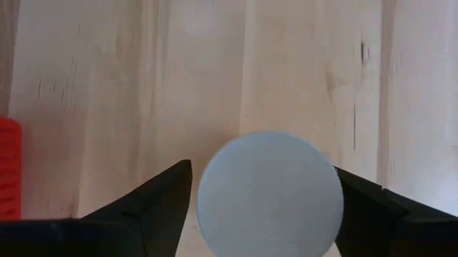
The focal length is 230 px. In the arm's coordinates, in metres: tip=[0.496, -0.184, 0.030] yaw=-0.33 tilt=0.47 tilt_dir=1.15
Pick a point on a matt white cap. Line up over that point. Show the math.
Matt white cap: at (270, 193)
Going straight down, the gripper lands at: (255, 168)
Gap right in the image ≈ -0.002 m
Gap up in the image ≈ -0.005 m
Image right, in the arm's axes = (cos(yaw), sin(yaw)) = (cos(-0.33), sin(-0.33)) = (0.946, -0.324)
Image up, in the arm's axes = (-sin(yaw), cos(yaw)) = (0.324, 0.946)
Move = gap right × image right + gap up × image up = -0.002 × (0.946, -0.324) + (-0.005) × (0.324, 0.946) = (-0.004, -0.004) m
Target = tip + move = (0.496, -0.184) + (-0.004, -0.004) = (0.492, -0.188) m
Distance to move = √((-0.004)² + (-0.004)²) = 0.006 m
Lined up before the move (within 0.02 m)? 0.006 < 0.02, so yes
